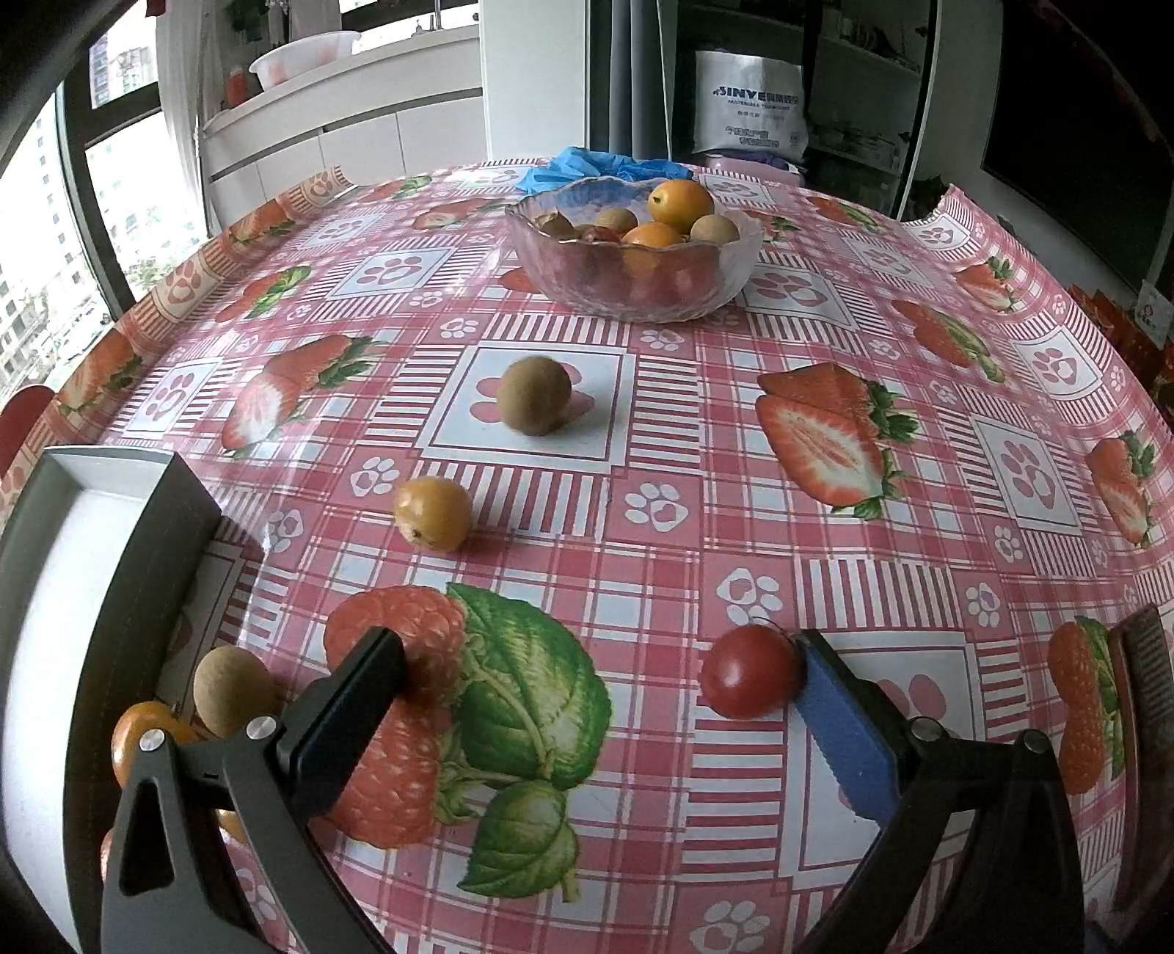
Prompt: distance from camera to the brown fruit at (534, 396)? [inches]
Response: Around 5.8 in.

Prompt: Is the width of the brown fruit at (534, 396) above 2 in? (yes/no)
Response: No.

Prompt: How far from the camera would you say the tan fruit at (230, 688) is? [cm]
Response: 8.2 cm or so.

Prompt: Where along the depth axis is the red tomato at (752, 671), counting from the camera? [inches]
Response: 3.7 in or so.

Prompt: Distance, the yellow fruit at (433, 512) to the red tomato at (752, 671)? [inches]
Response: Estimated: 3.7 in.

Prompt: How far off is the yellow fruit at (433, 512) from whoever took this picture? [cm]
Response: About 12.2 cm.

